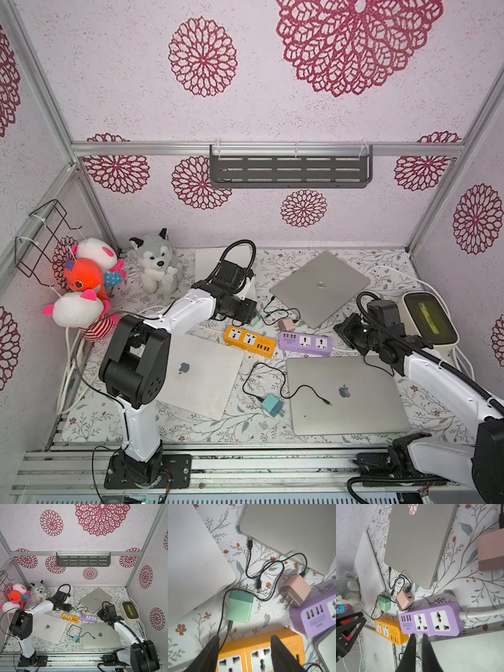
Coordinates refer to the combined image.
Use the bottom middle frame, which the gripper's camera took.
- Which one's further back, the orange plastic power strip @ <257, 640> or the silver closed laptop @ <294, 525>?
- The silver closed laptop
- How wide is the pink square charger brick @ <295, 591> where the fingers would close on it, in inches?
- Approx. 1.9 in
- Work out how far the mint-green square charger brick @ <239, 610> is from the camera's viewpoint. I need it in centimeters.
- Approx. 15.4 cm
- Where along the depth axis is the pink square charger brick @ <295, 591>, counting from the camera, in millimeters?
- Approx. 171 mm
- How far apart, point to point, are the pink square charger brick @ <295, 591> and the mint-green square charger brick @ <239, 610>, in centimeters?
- Approx. 10.6 cm
